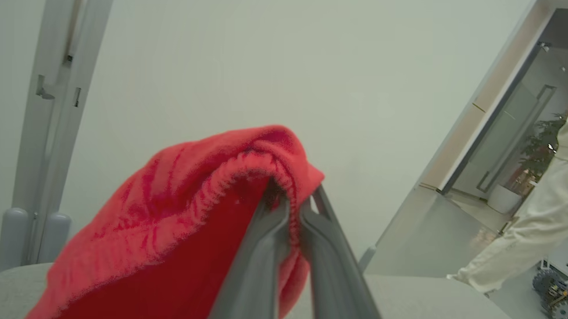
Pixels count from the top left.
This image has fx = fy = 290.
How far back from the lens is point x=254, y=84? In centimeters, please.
62 cm.
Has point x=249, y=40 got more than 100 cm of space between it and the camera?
No.
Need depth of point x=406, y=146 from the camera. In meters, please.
0.91 m.
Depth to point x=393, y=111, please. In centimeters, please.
82 cm.
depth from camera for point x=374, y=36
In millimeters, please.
686 mm.
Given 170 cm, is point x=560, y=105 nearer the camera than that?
No.
